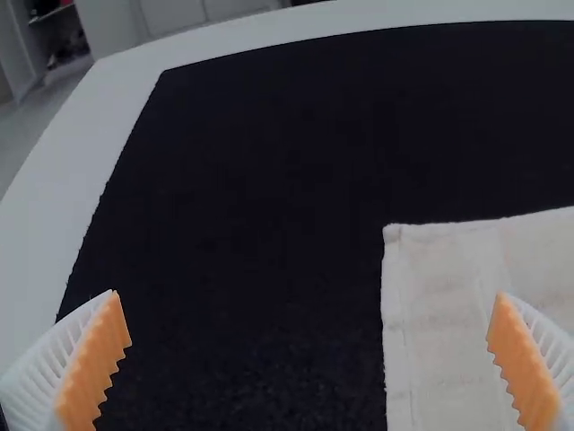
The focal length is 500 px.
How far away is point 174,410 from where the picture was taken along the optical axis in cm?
27.1

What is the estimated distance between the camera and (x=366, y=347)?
28.7cm

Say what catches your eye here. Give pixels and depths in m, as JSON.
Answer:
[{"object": "towel", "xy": [448, 314], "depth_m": 0.293}]

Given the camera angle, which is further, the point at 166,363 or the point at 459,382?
the point at 166,363

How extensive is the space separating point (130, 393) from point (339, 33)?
23.76 inches

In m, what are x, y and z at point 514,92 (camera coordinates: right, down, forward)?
(0.223, -0.146, 0.488)

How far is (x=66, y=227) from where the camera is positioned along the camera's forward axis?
44.8 cm

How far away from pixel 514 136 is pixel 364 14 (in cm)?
46.5

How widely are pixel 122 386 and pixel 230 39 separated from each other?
663 mm

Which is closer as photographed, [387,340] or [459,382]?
[459,382]

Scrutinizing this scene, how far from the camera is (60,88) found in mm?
3322

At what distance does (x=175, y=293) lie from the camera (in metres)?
0.35

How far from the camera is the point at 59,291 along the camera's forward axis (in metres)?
0.38

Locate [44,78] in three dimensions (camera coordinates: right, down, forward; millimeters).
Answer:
(-2354, -1275, 3536)

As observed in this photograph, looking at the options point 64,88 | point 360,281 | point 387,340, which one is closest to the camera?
point 387,340

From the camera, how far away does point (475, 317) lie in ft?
0.94

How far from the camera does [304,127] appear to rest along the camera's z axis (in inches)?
19.30

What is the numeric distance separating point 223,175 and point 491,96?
0.958 ft
